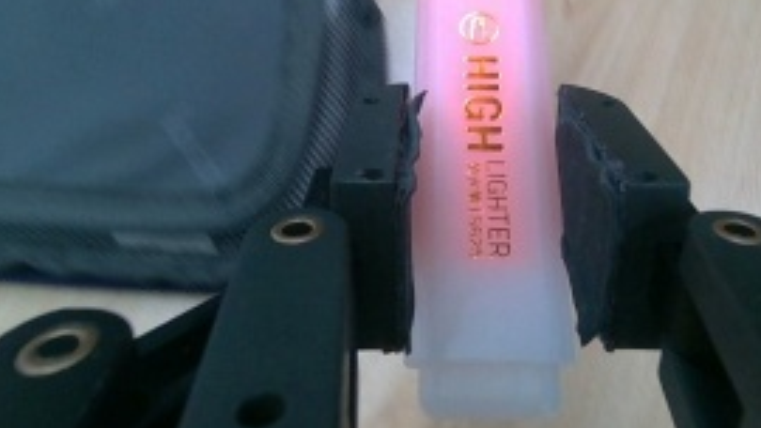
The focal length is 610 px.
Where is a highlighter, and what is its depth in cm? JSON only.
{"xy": [491, 322], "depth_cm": 8.8}
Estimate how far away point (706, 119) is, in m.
0.19
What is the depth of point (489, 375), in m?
0.09
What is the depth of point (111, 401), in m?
0.06
